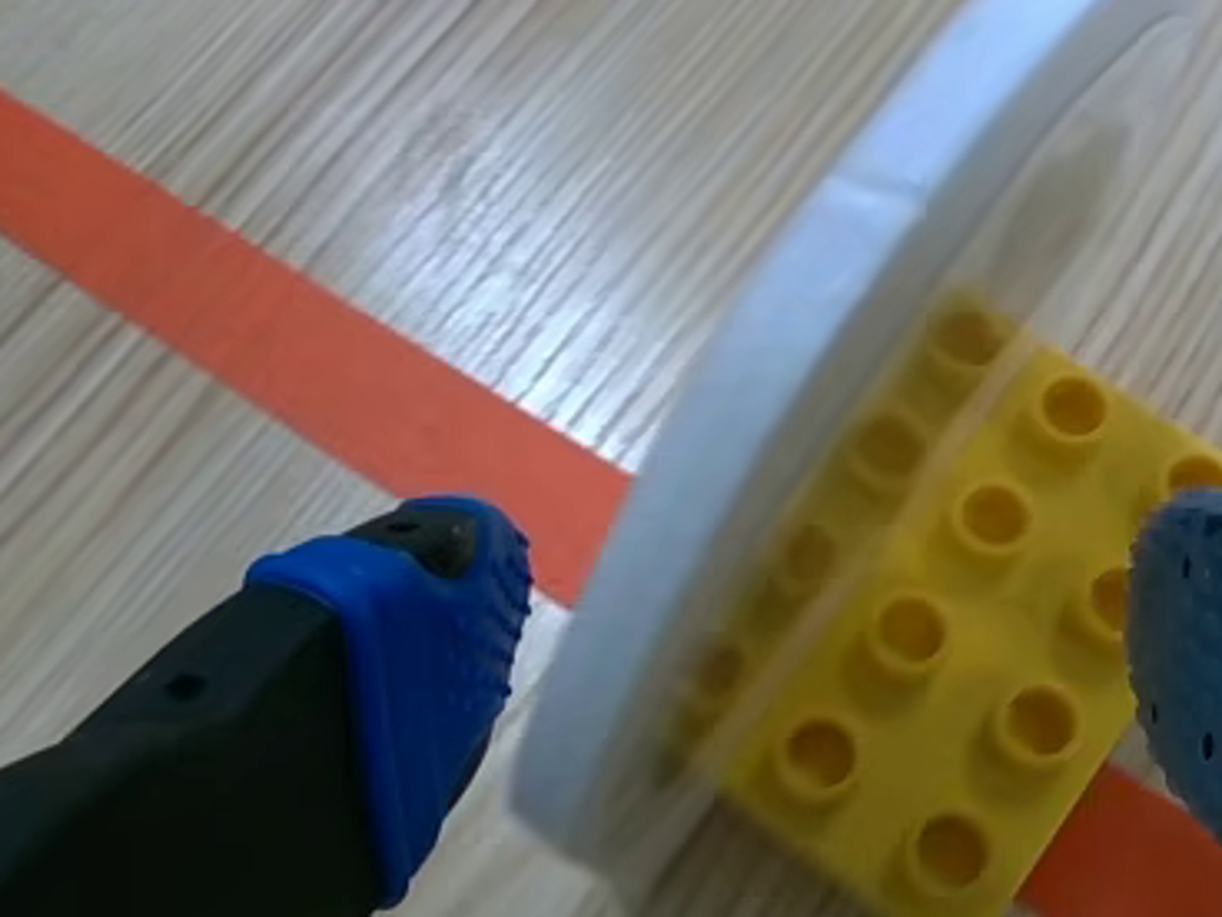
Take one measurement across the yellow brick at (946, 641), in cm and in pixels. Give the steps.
Physical span: about 6.2 cm
Opposite edges: (813, 862), (1102, 384)
Span in pixels = sqrt((1102 - 813)^2 + (862 - 384)^2) = 559 px
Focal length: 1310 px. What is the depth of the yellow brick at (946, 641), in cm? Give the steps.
Distance = focal length * physical span / span in pixels = 1310 * 6.2 / 559 = 14.5 cm
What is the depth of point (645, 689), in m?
0.089
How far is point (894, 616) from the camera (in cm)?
14.1
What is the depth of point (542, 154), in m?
0.200
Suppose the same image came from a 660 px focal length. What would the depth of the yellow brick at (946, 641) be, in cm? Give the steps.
Distance = focal length * physical span / span in pixels = 660 * 6.2 / 559 = 7.3 cm
